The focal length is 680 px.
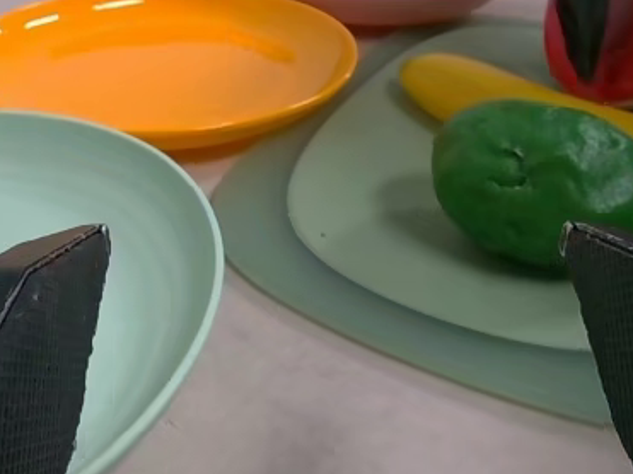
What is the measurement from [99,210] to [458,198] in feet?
0.385

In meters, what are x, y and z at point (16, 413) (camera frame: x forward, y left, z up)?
(0.068, 0.031, -0.018)

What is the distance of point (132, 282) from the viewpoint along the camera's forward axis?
199 mm

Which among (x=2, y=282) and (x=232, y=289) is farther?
(x=232, y=289)

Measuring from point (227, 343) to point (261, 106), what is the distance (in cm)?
14.5

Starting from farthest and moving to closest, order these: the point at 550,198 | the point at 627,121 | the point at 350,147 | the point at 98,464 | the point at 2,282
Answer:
the point at 350,147 → the point at 627,121 → the point at 550,198 → the point at 98,464 → the point at 2,282

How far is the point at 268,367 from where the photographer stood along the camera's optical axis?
18.5 cm

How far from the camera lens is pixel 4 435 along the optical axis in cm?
6.6

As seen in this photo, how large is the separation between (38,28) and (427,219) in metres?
0.239

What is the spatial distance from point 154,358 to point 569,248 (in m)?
0.115

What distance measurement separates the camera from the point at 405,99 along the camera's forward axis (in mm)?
318

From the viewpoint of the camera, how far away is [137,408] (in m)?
0.161

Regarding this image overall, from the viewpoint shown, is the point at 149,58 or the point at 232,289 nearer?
the point at 232,289

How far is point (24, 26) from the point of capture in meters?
0.339

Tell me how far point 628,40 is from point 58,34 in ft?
0.926

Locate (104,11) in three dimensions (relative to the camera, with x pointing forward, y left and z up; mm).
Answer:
(372, 122, 130)

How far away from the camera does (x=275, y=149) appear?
0.275 m

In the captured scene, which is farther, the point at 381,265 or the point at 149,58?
the point at 149,58

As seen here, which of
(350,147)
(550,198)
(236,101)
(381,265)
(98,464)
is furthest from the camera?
(236,101)

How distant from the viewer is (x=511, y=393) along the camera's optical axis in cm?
18.0

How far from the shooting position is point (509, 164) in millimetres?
197

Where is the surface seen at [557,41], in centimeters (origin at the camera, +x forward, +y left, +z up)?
(32.0, -11.4, 9.3)
